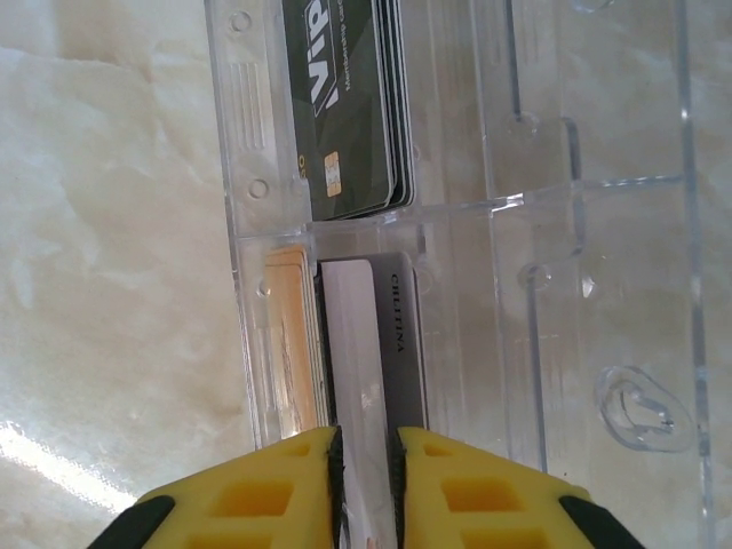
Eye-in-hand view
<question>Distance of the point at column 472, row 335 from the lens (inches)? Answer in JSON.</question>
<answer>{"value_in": 7.1}</answer>
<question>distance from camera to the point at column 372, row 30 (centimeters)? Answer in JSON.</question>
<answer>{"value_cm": 9.4}</answer>
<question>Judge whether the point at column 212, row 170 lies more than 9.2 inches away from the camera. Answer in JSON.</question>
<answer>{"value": false}</answer>
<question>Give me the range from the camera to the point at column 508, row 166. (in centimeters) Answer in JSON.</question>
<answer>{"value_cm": 17.8}</answer>
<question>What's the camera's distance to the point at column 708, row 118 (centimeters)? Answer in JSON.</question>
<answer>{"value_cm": 18.6}</answer>
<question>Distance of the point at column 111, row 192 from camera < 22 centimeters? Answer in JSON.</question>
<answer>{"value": true}</answer>
